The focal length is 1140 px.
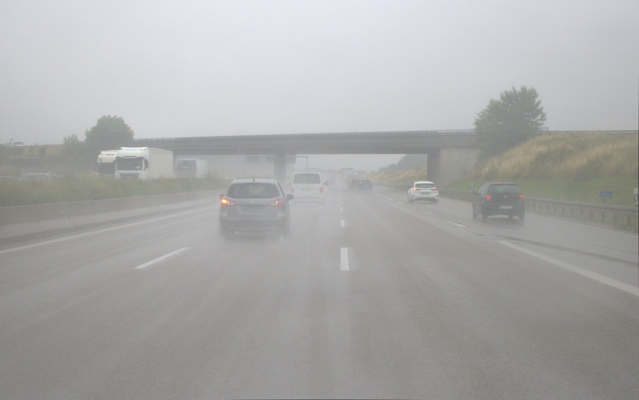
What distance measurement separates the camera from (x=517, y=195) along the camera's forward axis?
139ft

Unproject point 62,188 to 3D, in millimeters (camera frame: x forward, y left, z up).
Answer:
(34497, 7703, 223)

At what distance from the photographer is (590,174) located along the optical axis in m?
68.8

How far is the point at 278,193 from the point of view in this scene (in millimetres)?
26978

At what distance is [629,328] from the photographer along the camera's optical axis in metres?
11.5

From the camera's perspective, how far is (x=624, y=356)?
9.78 meters

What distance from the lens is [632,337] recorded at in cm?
1097

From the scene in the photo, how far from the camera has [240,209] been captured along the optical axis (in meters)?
26.9

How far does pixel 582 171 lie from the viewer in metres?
73.6

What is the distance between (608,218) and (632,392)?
127 feet

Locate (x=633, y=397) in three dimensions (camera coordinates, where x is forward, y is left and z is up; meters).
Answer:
(7.98, -2.21, -1.40)

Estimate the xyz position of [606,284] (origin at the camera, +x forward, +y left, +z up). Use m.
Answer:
(16.39, -4.16, -1.26)

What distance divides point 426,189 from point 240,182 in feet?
155

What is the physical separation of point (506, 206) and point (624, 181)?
19.1 metres

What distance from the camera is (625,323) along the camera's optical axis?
12092mm
